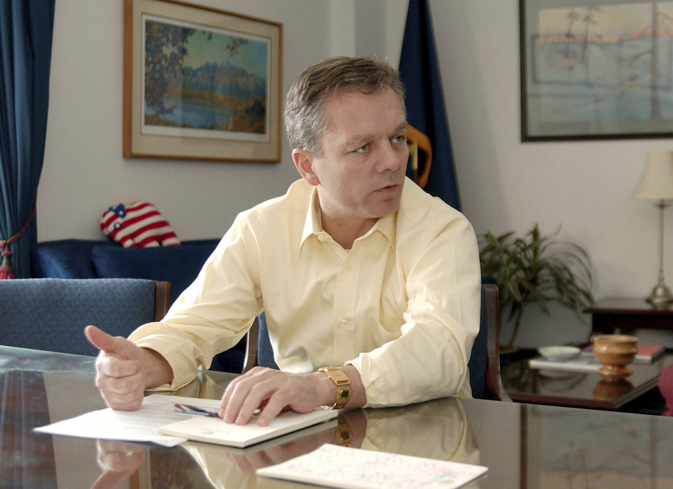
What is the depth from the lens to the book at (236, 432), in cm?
94.0
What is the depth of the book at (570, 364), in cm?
285.4
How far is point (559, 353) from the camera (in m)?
2.93
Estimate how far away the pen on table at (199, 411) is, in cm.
104.6
